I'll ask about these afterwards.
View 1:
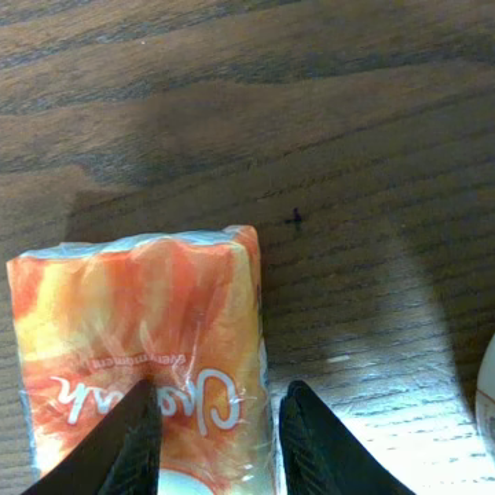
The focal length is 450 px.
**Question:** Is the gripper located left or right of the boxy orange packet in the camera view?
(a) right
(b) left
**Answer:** (a)

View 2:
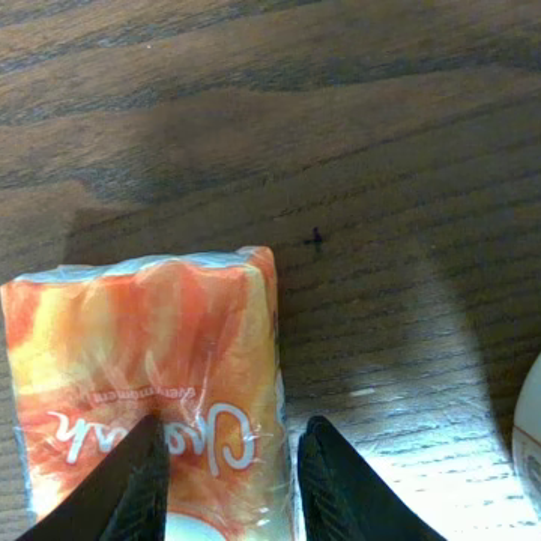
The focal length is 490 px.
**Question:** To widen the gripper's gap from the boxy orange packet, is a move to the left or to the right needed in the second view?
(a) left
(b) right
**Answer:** (b)

